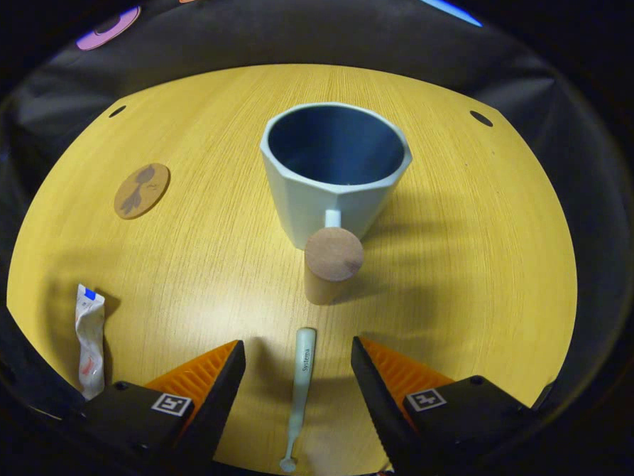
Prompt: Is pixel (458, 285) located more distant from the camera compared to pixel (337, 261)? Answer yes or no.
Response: yes

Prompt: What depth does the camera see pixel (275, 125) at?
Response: about 11.1 centimetres

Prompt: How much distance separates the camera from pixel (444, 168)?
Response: about 23.1 centimetres

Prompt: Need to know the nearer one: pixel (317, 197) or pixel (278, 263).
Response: pixel (317, 197)

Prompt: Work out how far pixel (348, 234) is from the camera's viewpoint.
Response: about 8.3 centimetres

